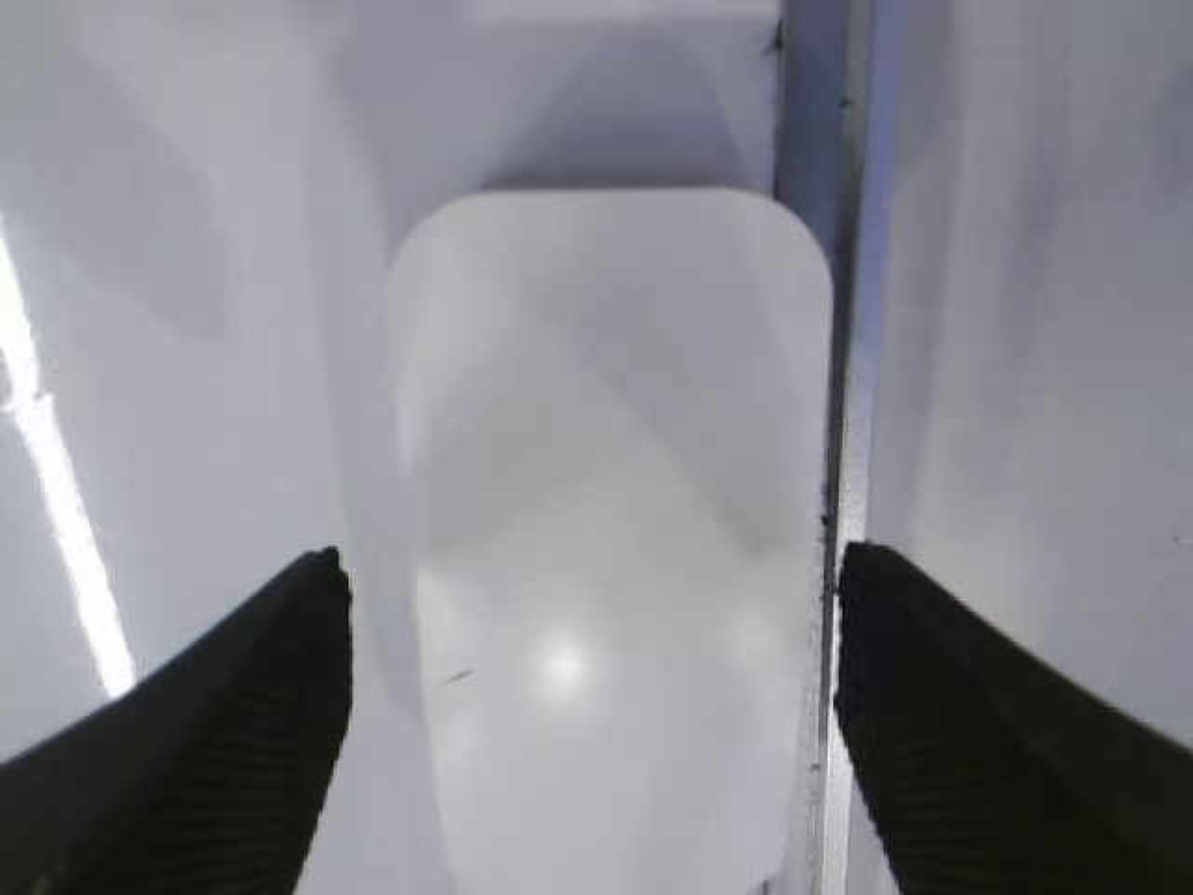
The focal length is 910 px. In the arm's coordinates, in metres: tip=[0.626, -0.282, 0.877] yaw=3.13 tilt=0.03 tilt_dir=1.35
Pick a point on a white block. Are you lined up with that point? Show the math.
White block: pixel (606, 543)
Spot straight below the gripper: (591, 556)
Gap right in the picture: about 0.002 m
Gap up in the picture: about 0.002 m
Picture right, in the arm's axes = (cos(yaw), sin(yaw)) = (cos(3.13), sin(3.13)) = (-1.000, 0.012)
Picture up, in the arm's axes = (-sin(yaw), cos(yaw)) = (-0.012, -1.000)
Move = gap right * picture right + gap up * picture up = 0.002 * (-1.000, 0.012) + 0.002 * (-0.012, -1.000) = (-0.002, -0.002) m
New position = tip + move = (0.626, -0.282) + (-0.002, -0.002) = (0.624, -0.284) m
Length of the move = sqrt((-0.002)^2 + (-0.002)^2) = 0.003 m
Lined up (within 0.02 m)? 0.003 < 0.02, so yes
